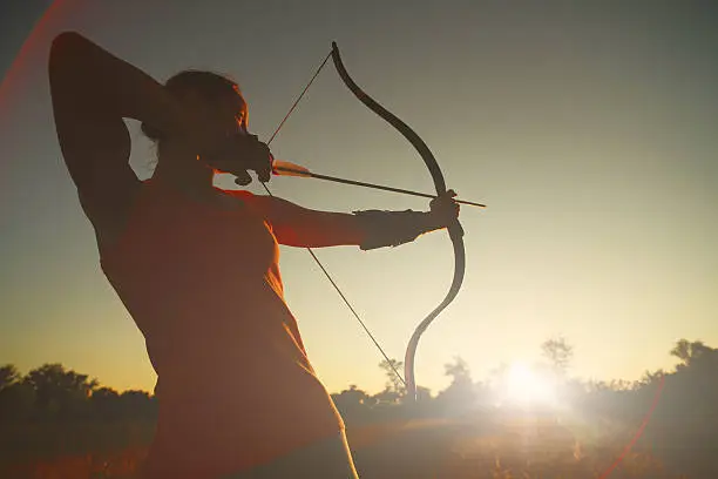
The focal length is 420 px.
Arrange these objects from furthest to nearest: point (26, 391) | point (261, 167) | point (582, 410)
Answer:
1. point (582, 410)
2. point (26, 391)
3. point (261, 167)

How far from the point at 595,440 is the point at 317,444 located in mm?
30774

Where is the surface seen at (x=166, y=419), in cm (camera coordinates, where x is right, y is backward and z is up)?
(-44, -98, -41)

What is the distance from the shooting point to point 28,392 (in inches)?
955

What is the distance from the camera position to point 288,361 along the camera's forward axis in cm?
106

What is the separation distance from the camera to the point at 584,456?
842 inches

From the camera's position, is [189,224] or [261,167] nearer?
[189,224]

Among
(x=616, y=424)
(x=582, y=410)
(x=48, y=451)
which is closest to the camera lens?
(x=48, y=451)

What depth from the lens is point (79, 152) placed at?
3.14 ft

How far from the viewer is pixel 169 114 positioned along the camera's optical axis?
1126mm

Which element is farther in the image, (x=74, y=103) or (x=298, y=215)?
(x=298, y=215)

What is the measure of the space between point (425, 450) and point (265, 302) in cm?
2251

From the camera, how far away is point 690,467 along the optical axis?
2330 centimetres

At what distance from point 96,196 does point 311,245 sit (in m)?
0.92

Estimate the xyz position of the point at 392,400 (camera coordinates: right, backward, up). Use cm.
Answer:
(25, -316, -120)

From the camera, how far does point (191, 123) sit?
1.23 m

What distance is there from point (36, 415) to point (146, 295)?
94.2 ft

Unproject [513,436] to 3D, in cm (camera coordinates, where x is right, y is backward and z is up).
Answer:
(920, -2534, -1172)

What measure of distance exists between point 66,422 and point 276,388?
26.7 metres

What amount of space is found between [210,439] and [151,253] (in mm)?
453

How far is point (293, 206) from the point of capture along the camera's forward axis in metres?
1.65

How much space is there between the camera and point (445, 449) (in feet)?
70.0
